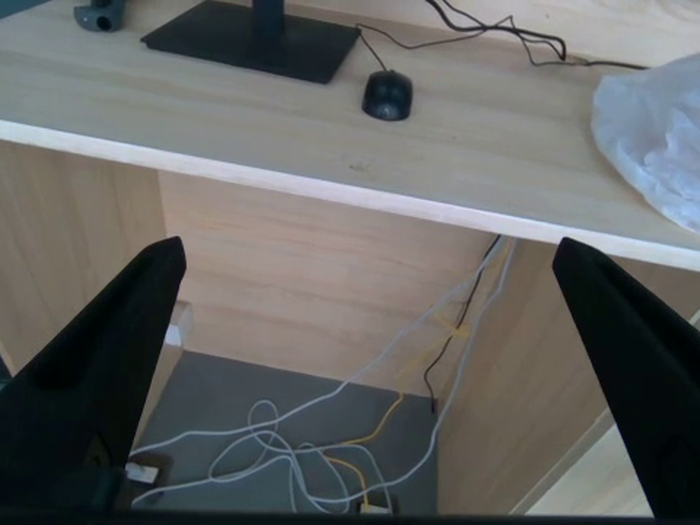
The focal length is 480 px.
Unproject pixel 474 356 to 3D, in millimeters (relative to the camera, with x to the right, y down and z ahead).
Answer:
(274, 205, 1039)

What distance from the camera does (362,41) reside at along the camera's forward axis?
2.117 feet

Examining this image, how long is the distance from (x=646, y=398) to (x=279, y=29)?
0.598 meters

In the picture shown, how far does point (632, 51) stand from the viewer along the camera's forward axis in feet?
2.430

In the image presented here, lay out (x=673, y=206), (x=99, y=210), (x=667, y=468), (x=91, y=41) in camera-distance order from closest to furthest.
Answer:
1. (x=667, y=468)
2. (x=673, y=206)
3. (x=91, y=41)
4. (x=99, y=210)

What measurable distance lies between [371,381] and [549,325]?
24.96 inches

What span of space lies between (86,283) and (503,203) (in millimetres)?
666

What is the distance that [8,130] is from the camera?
1.239 feet

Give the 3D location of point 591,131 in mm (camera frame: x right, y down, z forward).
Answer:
(263, -141, 525)

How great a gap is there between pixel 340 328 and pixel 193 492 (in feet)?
1.635

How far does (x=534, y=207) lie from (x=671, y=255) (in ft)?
0.363

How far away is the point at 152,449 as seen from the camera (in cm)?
112.2

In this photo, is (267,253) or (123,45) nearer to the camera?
(123,45)

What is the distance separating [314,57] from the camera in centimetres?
56.0

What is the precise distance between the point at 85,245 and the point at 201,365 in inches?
24.70

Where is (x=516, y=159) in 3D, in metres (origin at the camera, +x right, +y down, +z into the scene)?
(0.158, -0.096, 0.454)

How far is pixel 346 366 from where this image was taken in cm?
125.9

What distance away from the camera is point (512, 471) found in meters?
0.772

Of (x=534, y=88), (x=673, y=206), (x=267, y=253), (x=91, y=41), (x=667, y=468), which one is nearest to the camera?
(x=667, y=468)

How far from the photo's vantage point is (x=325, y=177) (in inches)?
14.89

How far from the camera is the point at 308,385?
127.2 centimetres

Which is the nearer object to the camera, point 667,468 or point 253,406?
point 667,468

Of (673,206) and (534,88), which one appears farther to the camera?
(534,88)
